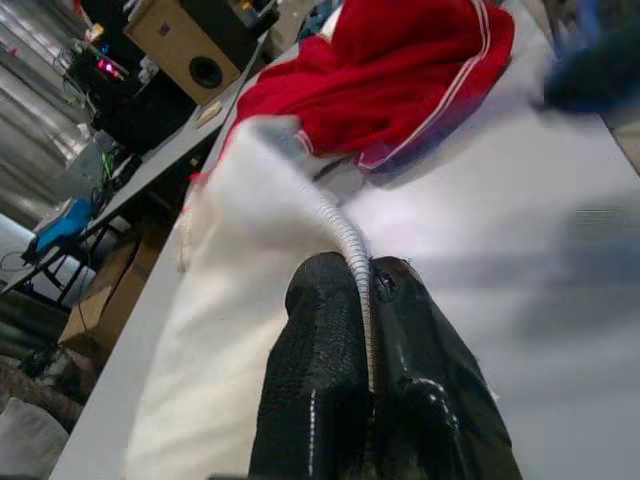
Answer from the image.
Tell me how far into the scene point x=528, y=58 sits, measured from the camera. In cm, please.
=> 40.5 centimeters
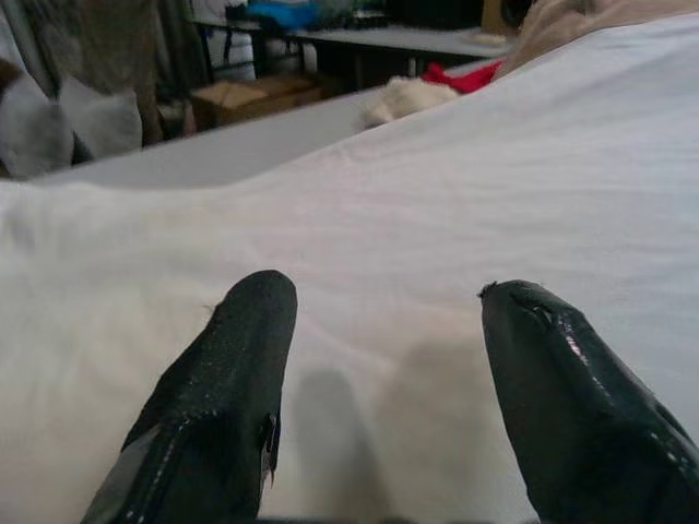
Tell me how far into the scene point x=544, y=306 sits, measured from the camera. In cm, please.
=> 7.8 centimeters
